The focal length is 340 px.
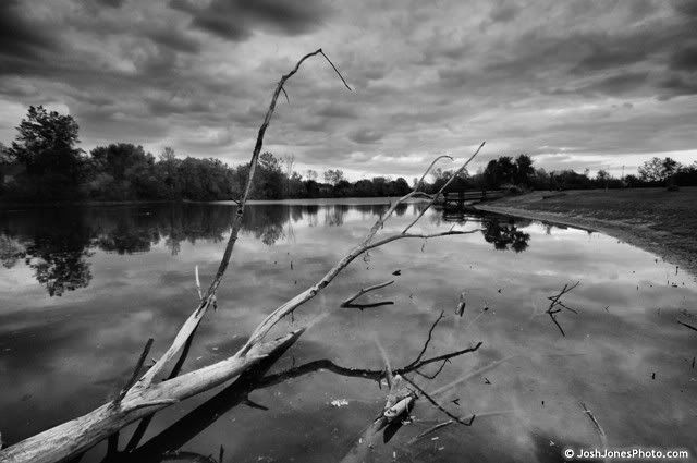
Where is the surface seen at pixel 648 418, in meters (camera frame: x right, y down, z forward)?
(4.08, 2.55, 4.64)

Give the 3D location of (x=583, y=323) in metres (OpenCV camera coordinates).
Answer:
(5.55, 2.16, 8.07)

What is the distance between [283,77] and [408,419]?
6.09 m

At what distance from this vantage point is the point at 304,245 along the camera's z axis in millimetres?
19875

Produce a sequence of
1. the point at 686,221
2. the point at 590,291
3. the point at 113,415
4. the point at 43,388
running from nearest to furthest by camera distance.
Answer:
the point at 113,415, the point at 43,388, the point at 590,291, the point at 686,221

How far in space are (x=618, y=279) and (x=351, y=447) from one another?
11.9 m

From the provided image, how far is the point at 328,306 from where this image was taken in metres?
9.52

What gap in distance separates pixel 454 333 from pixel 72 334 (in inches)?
336

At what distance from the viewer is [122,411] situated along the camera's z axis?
392cm

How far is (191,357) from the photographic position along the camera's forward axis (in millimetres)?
6547

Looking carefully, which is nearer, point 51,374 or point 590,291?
point 51,374

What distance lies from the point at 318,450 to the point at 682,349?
23.7ft

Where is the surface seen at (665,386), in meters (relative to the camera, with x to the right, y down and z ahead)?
(5.01, 2.44, 5.38)

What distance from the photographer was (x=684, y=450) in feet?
13.4

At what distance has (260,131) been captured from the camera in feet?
21.0

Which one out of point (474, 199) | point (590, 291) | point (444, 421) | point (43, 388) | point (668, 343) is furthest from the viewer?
point (474, 199)

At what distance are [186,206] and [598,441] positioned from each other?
79645 millimetres

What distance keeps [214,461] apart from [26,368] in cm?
476

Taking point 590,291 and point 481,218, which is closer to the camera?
point 590,291

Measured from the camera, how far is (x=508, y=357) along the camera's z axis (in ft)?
21.0

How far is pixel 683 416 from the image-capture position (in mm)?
4660

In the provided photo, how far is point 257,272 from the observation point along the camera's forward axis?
13250 millimetres
